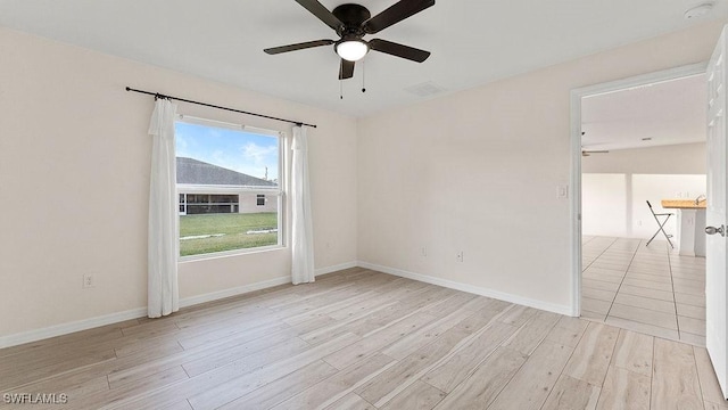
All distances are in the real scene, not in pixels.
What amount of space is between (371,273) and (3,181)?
387 cm

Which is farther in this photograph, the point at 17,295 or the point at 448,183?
the point at 448,183

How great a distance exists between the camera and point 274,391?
1824 mm

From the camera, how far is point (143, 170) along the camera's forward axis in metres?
2.98

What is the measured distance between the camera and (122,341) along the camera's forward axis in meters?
2.45

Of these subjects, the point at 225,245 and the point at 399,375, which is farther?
the point at 225,245

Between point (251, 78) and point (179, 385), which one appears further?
point (251, 78)

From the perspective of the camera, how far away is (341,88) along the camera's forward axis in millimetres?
3625

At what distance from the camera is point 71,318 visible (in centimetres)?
262

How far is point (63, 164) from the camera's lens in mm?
2580

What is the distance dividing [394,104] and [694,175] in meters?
7.94

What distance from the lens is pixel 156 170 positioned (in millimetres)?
2951

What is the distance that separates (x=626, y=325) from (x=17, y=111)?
5412 millimetres

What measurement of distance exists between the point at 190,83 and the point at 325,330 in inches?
116

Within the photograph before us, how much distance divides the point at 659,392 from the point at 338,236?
374cm

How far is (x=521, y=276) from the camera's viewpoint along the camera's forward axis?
3.23m

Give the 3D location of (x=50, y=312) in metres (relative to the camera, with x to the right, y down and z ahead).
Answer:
(-2.64, 0.91, 2.53)

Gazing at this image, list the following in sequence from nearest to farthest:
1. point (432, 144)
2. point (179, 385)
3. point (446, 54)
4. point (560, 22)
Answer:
point (179, 385), point (560, 22), point (446, 54), point (432, 144)

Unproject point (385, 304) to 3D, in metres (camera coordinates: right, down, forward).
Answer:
(0.23, 1.08, 3.27)

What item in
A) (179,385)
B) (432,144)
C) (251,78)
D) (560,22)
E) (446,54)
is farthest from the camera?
(432,144)

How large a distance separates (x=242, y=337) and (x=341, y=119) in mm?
3409

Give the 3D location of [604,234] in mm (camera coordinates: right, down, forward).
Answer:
(6597, 795, 8227)

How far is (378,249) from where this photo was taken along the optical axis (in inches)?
187
